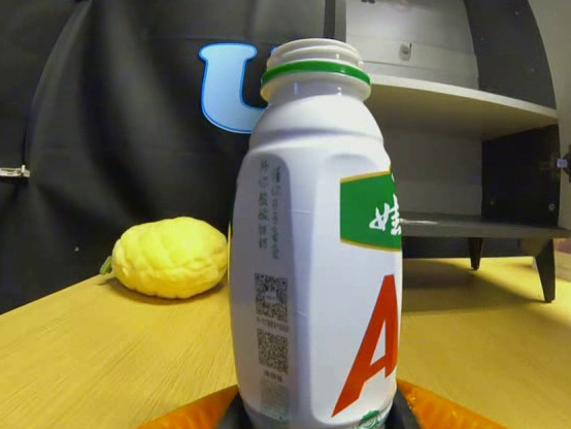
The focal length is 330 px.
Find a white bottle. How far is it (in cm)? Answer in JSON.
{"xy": [317, 267], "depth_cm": 8.9}
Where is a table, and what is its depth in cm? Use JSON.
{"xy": [70, 360], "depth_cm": 22.7}
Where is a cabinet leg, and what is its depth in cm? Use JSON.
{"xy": [546, 266], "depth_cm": 41.3}
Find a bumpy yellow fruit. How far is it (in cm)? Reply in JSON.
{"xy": [170, 257], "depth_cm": 40.8}
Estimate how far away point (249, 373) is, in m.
0.104
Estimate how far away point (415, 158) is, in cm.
63.7
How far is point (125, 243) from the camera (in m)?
0.427
